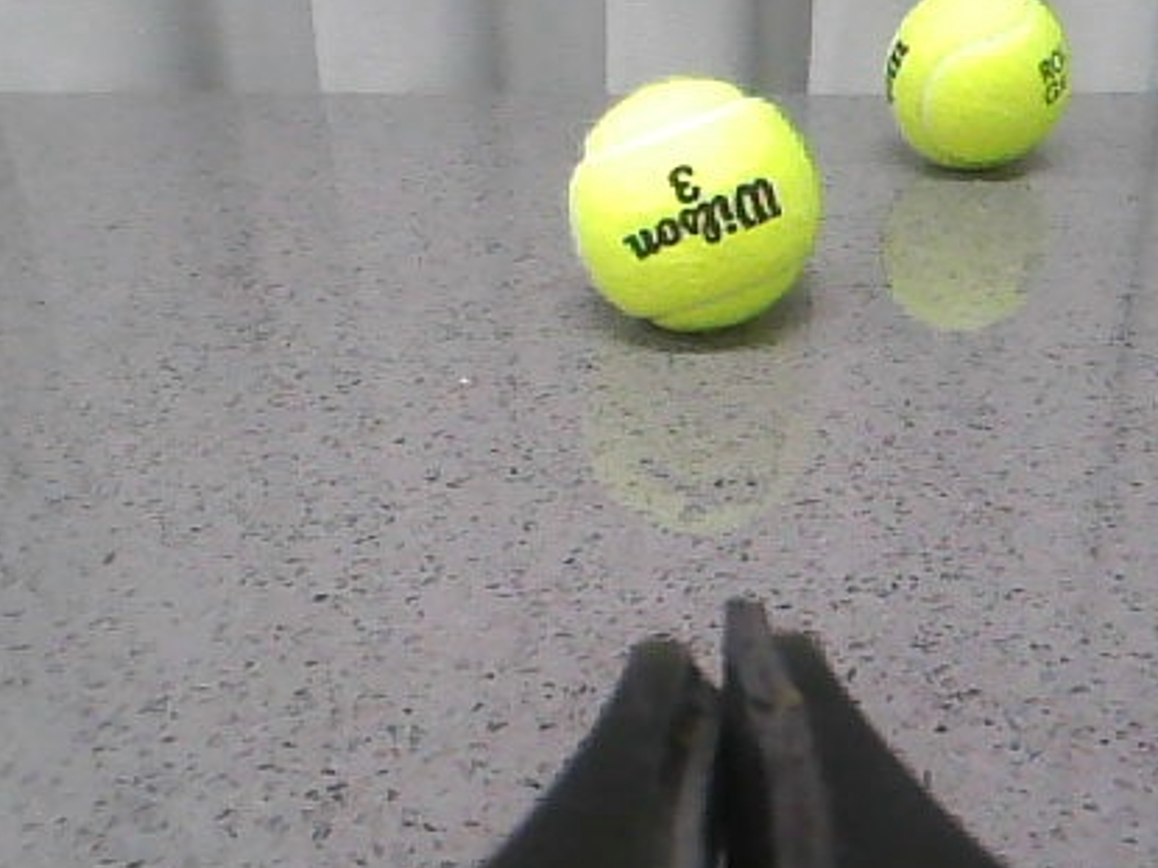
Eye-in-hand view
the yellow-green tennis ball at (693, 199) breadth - 0.069 m.
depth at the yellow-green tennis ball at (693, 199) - 0.365 m.
